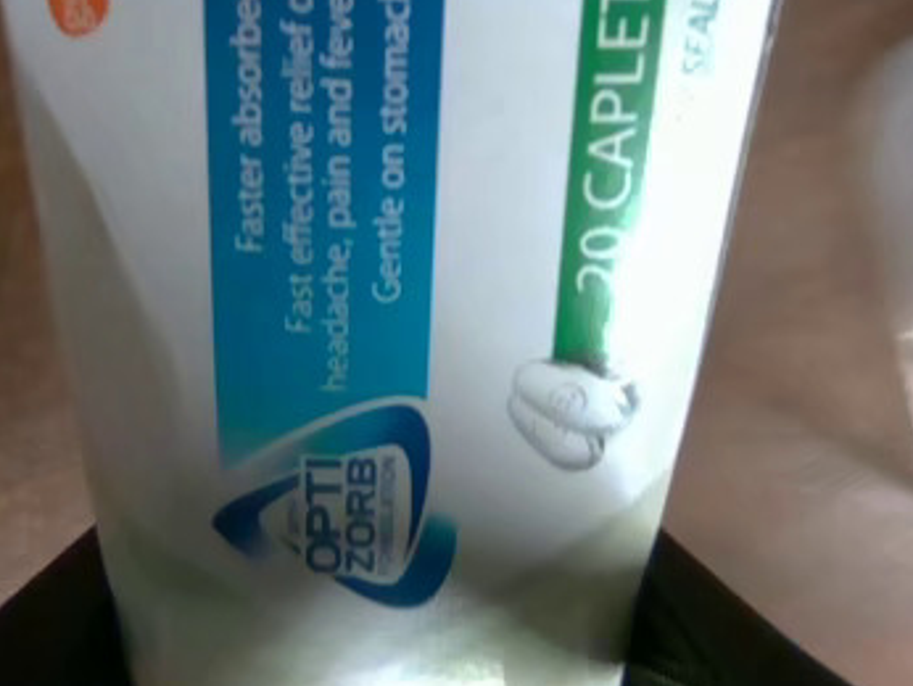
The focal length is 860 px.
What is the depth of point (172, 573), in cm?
6.8
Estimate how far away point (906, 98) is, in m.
0.179
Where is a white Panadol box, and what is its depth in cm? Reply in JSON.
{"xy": [391, 72], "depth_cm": 5.5}
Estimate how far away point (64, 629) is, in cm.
6.6
